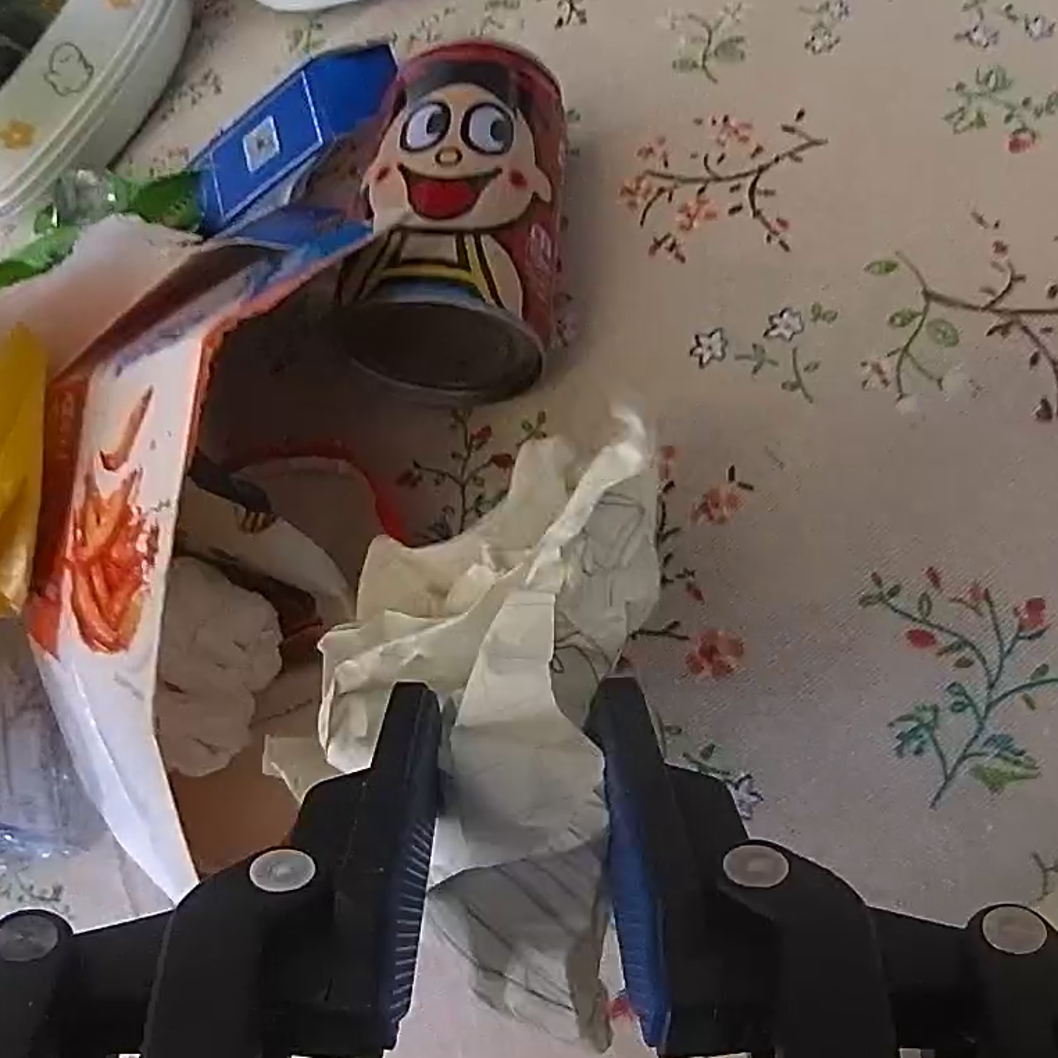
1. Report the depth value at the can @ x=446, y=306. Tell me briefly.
In this image, the depth of the can @ x=446, y=306 is roughly 17.3 cm.
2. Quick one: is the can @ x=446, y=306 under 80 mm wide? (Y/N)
Y.
